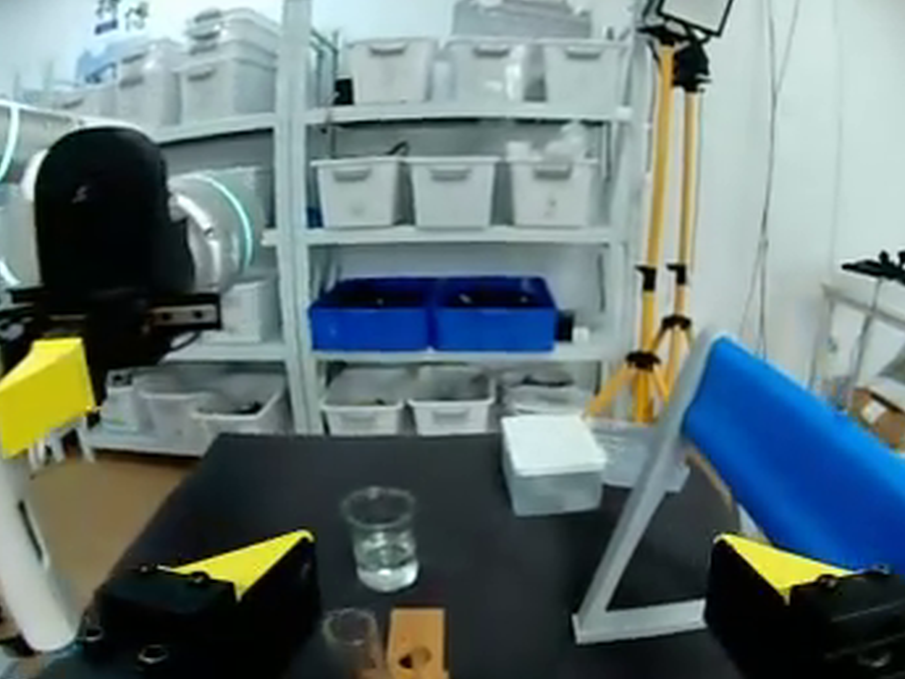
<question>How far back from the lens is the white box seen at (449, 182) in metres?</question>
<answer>1.7</answer>
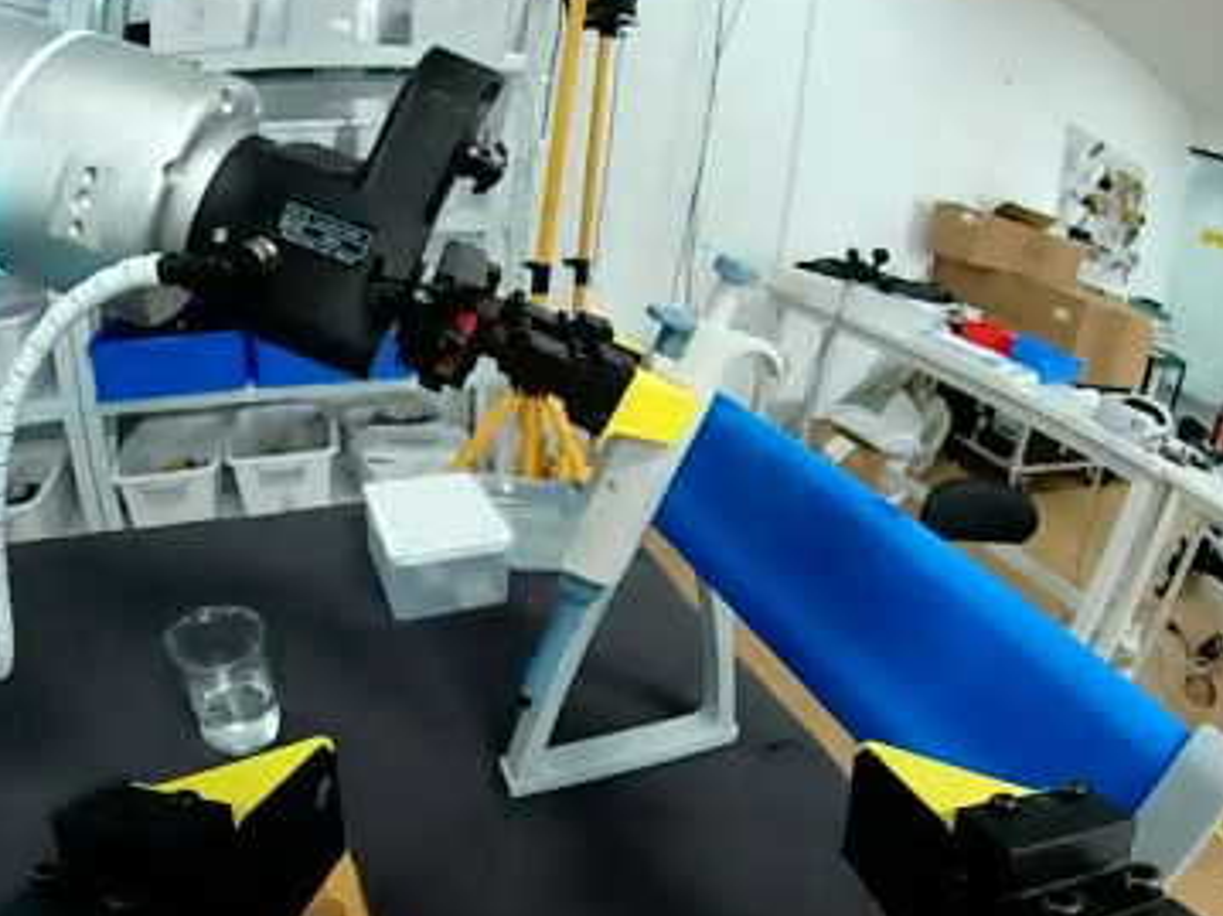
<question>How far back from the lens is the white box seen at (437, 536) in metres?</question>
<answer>0.6</answer>
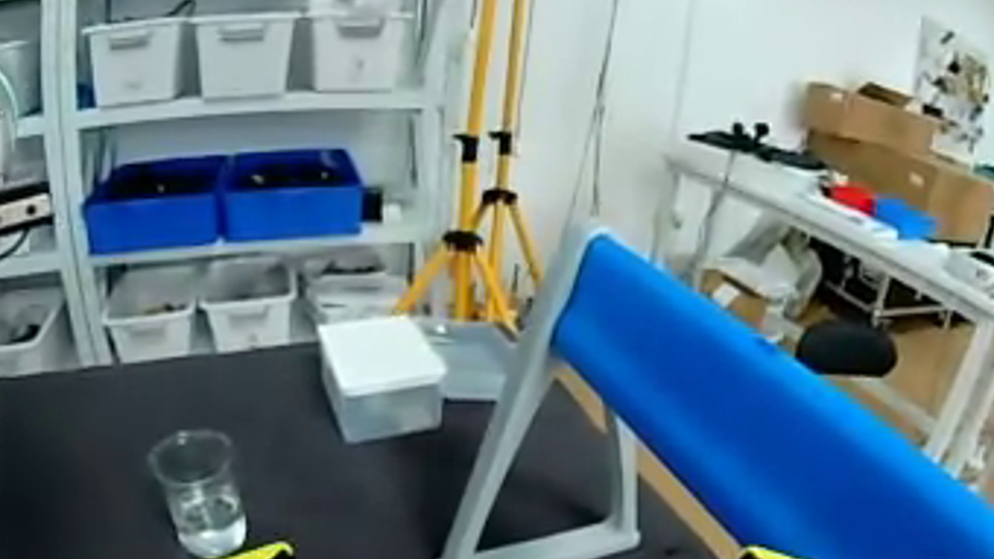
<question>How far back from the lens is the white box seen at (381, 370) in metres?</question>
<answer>0.6</answer>
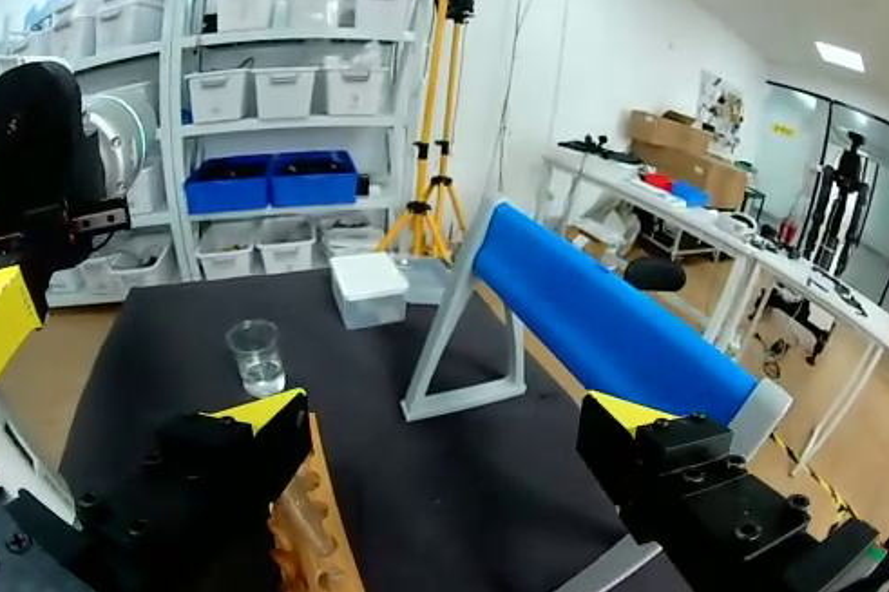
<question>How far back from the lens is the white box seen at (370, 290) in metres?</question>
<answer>0.6</answer>
